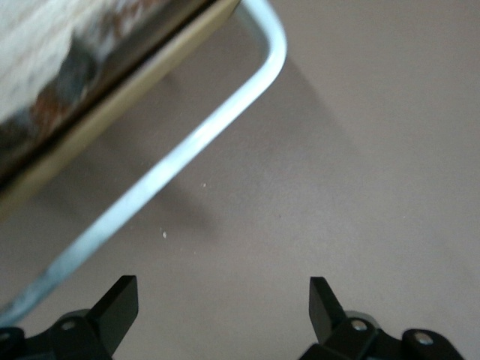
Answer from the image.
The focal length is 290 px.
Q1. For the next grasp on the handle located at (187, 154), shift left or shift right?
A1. Left

